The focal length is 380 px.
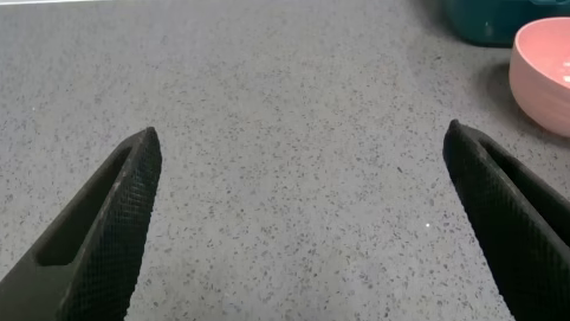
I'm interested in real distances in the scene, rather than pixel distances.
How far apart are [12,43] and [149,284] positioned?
436mm

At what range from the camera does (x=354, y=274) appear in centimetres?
28.0

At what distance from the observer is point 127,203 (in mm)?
93

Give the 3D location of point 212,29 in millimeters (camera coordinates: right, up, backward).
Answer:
(-102, 184, -527)

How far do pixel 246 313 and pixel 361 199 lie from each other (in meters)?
0.133

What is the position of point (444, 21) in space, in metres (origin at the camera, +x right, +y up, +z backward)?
(0.224, 0.195, -0.539)

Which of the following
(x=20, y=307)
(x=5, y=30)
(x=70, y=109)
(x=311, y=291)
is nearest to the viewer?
(x=20, y=307)

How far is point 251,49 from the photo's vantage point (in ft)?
1.607

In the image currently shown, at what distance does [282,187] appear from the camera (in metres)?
0.334

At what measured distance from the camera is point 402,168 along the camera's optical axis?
1.149ft

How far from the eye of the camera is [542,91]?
0.344m

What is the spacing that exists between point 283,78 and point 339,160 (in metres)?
0.141

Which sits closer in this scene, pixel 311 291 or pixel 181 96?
pixel 311 291

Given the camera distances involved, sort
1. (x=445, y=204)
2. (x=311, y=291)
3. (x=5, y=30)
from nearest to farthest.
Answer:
(x=311, y=291) → (x=445, y=204) → (x=5, y=30)

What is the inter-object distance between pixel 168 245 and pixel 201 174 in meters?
0.075

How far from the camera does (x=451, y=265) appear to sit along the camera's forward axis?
0.935 ft

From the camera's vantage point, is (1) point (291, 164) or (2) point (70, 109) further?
(2) point (70, 109)

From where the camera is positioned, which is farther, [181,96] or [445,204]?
[181,96]

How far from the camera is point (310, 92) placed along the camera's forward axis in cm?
42.6

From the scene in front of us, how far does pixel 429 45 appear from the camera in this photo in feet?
1.627

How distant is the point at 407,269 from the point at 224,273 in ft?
0.439

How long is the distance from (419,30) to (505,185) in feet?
1.596

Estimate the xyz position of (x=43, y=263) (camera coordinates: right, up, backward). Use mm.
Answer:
(-48, -20, -74)
